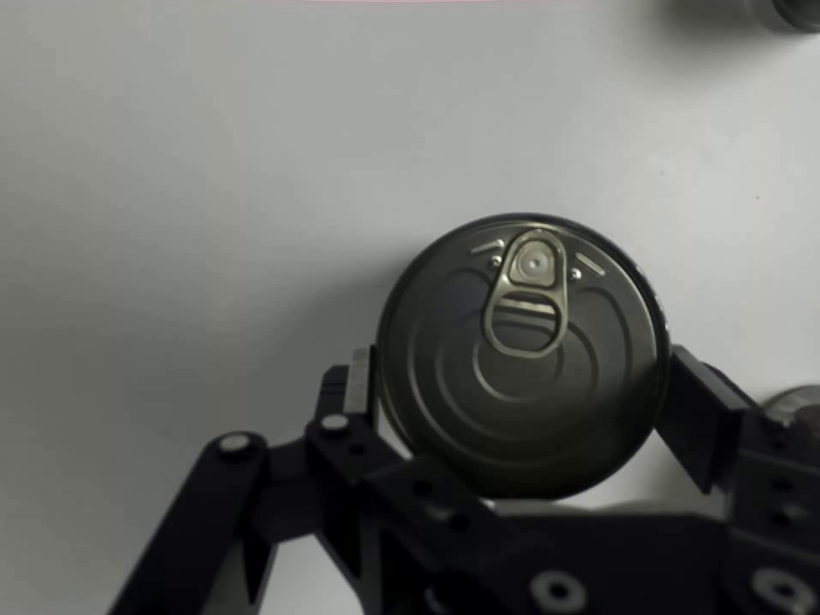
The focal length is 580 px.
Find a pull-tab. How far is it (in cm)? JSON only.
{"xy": [530, 284], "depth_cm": 14.7}
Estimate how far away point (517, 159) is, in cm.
26.0
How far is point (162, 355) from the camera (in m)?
0.28
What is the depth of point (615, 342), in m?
0.15
